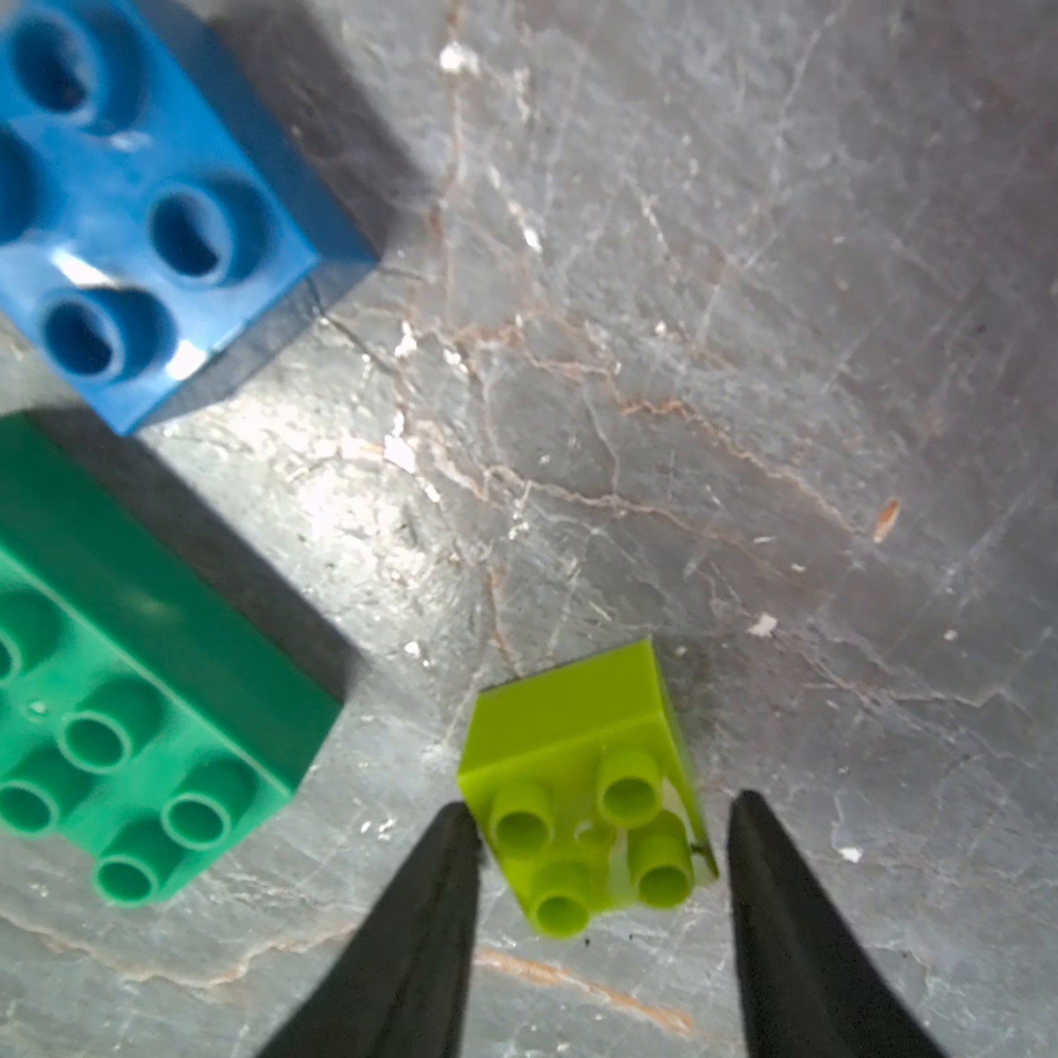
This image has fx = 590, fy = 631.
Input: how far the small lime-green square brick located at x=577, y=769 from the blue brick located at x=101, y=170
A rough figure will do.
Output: 9 cm
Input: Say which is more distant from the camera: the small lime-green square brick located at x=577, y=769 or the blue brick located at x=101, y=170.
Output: the small lime-green square brick
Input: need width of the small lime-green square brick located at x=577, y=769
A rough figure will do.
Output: 3 cm
